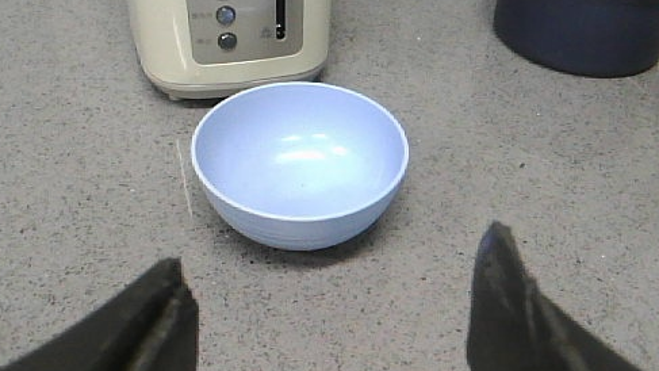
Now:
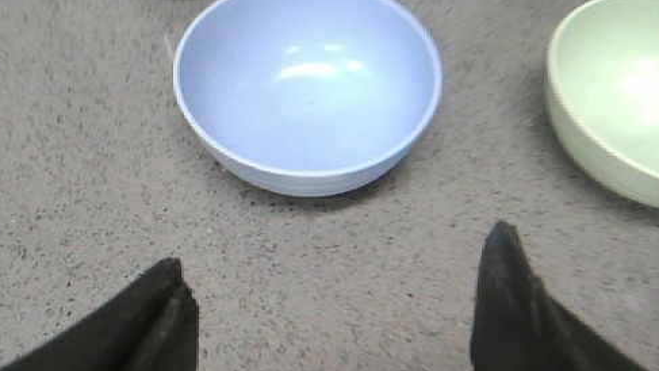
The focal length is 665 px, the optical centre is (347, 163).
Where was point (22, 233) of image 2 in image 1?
[53, 285]
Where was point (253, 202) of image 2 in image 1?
[252, 261]
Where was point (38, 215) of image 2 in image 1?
[67, 271]
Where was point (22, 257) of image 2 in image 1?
[51, 304]
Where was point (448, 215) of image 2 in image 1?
[419, 270]
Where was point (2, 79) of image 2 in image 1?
[42, 167]
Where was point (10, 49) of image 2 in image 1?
[50, 145]
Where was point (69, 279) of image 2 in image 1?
hidden
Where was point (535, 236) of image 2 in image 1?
hidden
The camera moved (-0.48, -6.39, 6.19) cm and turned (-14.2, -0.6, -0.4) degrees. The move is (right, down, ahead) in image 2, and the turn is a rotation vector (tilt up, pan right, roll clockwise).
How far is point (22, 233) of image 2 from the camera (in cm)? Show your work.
Same point in image 1: (53, 285)
Lens distortion: small
Without the rotation = (53, 285) rotated by (14.2, 0.6, 0.4) degrees = (65, 117)
Shift in y = 117 - 233 = -116 px
Pixels from centre = 117 - 163 = -46 px
Depth = (focal length * move down - pixels from centre * move ahead) / shift = (665 * (-6.39) - (-46) * 6.19) / (-116) = (-4249.35 - (-284.74)) / (-116) = -3964.61 / (-116) = 34.2 cm
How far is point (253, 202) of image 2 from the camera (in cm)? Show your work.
Same point in image 1: (252, 261)
Lens distortion: small
Without the rotation = (252, 261) rotated by (14.2, 0.6, 0.4) degrees = (260, 95)
Shift in y = 95 - 202 = -107 px
Pixels from centre = 95 - 163 = -68 px
Depth = (focal length * move down - pixels from centre * move ahead) / shift = (665 * (-6.39) - (-68) * 6.19) / (-107) = (-4249.35 - (-420.92)) / (-107) = -3828.43 / (-107) = 35.8 cm
